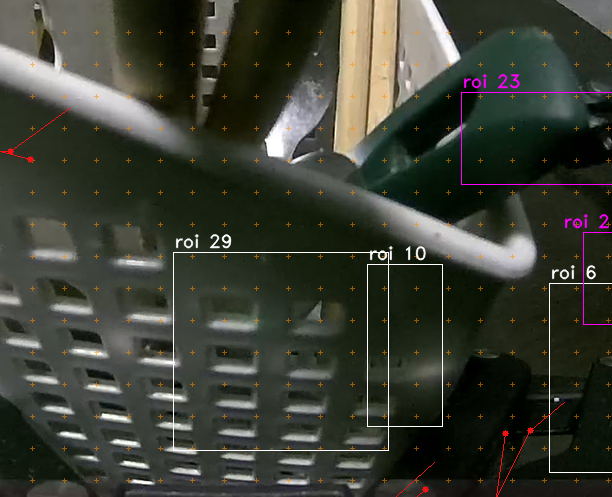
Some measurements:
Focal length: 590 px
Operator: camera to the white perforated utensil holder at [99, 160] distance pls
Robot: 5.7 cm
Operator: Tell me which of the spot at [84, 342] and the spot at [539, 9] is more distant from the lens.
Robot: the spot at [539, 9]
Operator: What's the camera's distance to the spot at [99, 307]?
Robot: 7.4 cm
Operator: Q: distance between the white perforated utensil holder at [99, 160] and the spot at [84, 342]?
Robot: 3.6 cm
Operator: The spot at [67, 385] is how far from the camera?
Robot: 8.7 cm
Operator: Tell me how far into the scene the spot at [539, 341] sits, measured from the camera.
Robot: 23.1 cm
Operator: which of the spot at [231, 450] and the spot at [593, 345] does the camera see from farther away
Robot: the spot at [593, 345]
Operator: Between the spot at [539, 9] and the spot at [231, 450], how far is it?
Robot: 52.3 cm
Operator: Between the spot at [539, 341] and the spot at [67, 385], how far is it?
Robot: 19.7 cm
